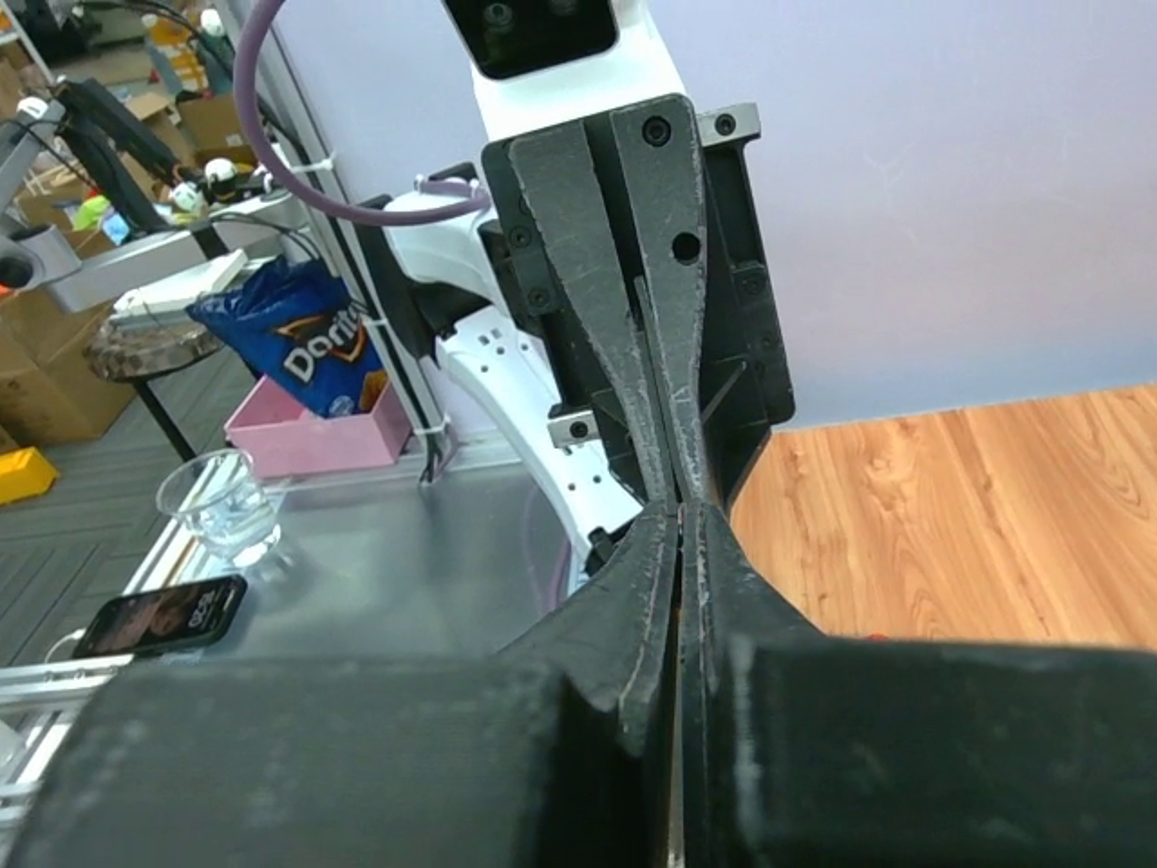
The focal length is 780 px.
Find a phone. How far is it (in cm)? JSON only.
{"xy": [169, 619], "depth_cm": 71.9}
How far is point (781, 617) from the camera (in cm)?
8.9
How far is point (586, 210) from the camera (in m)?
0.202
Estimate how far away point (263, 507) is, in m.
0.799
